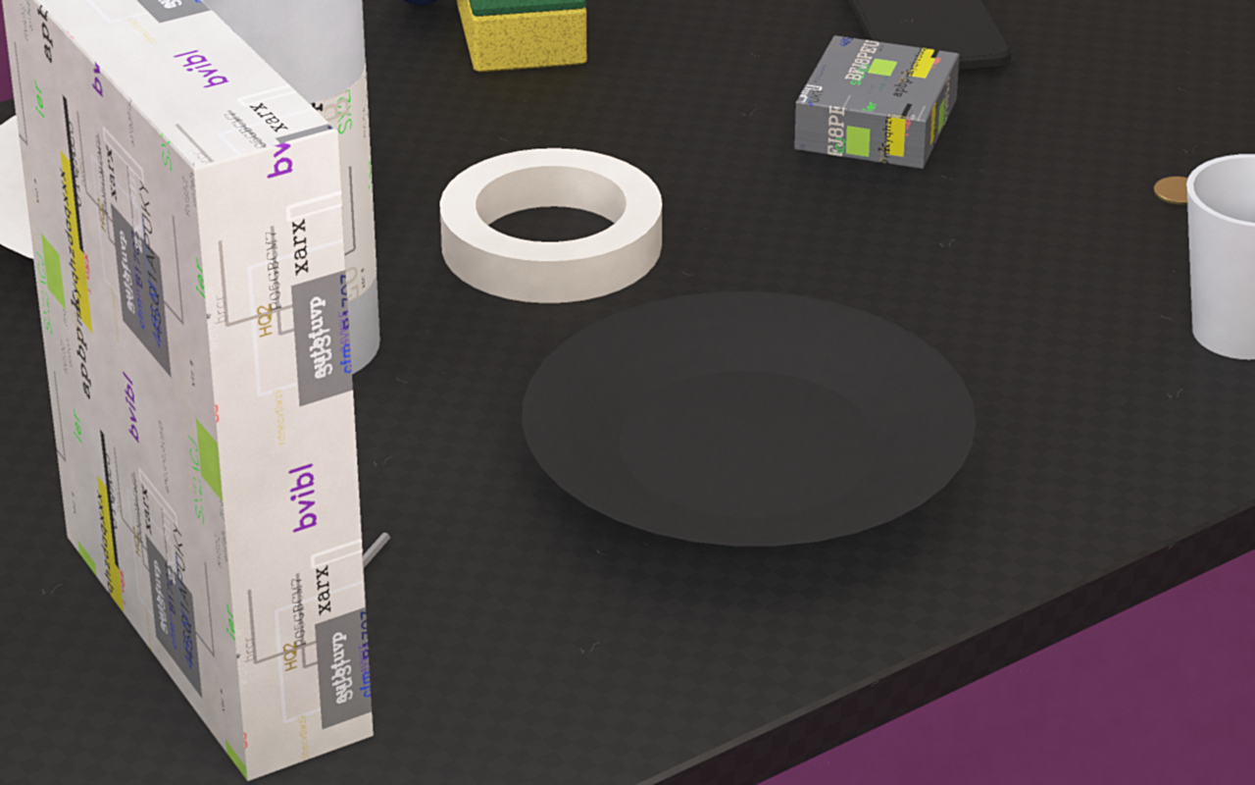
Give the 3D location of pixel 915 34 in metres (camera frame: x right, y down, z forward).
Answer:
(0.161, -0.200, 1.798)

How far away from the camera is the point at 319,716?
1.28 meters

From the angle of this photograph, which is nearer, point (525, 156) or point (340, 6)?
point (340, 6)

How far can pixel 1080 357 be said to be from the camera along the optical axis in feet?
5.05

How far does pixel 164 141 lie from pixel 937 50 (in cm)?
68.5

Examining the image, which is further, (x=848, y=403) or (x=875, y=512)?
(x=848, y=403)

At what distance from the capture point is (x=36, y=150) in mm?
1290

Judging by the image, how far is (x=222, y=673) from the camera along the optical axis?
1271 millimetres

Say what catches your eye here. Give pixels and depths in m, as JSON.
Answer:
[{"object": "coin", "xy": [1173, 189], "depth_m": 1.667}, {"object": "box", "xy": [200, 359], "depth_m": 1.182}]

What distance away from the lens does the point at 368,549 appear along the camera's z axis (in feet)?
4.61

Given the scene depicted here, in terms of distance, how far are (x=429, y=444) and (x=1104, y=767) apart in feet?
3.23

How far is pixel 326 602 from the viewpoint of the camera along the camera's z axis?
1258 millimetres

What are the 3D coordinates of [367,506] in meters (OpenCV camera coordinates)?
(-0.116, 0.051, 1.439)

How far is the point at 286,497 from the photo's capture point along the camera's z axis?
4.006ft

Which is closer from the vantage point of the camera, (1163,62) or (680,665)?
(680,665)

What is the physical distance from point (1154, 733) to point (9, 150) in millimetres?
1052

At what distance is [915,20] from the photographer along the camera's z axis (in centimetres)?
181.3

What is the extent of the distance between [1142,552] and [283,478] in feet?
1.34
